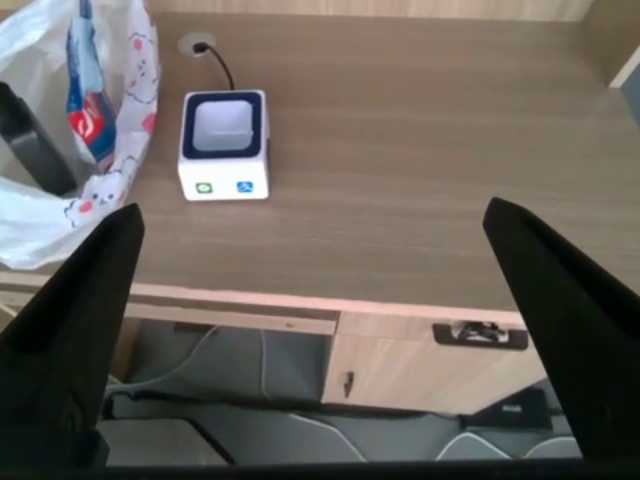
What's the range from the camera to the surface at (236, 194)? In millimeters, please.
Roughly 478 millimeters

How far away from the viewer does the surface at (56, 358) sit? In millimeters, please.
Roughly 70 millimeters

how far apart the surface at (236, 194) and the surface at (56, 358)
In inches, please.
Roughly 16.4 inches

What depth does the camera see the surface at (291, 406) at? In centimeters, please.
Roughly 105.0 centimeters

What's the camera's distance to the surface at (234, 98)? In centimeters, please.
Roughly 48.1 centimeters

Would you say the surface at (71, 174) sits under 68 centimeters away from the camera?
Yes

